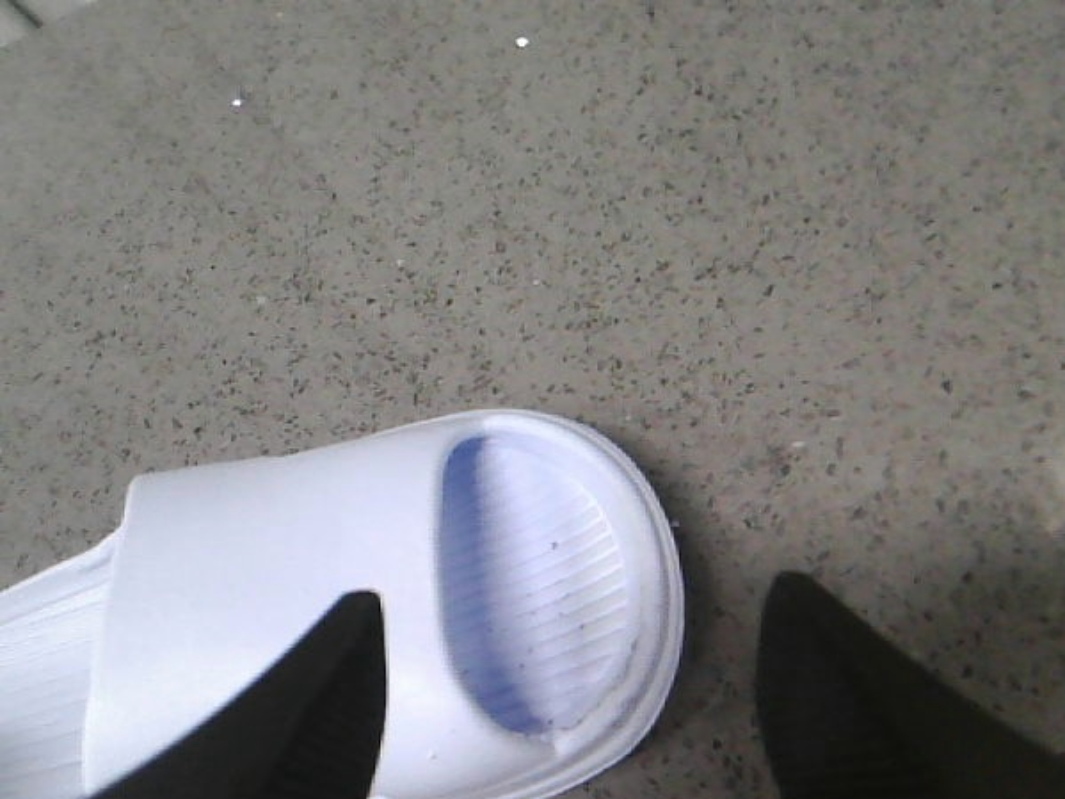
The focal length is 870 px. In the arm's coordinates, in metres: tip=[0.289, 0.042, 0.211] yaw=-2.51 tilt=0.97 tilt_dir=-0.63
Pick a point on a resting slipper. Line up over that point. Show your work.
Resting slipper: at (267, 552)
Spot straight below the gripper: (748, 752)
Offset right in the picture ≈ -0.092 m
Offset up in the picture ≈ 0.042 m
Picture right, in the arm's axes = (cos(yaw), sin(yaw)) = (cos(-2.51), sin(-2.51)) = (-0.807, -0.590)
Picture up, in the arm's axes = (-sin(yaw), cos(yaw)) = (0.590, -0.807)
Move = offset right · picture right + offset up · picture up = -0.092 · (-0.807, -0.590) + 0.042 · (0.590, -0.807) = (0.099, 0.020) m
New position = tip + move = (0.289, 0.042) + (0.099, 0.020) = (0.388, 0.062) m
Distance to move = √(0.099² + 0.020²) = 0.101 m
Already lined up (within 0.02 m)? 0.101 ≥ 0.02, so no
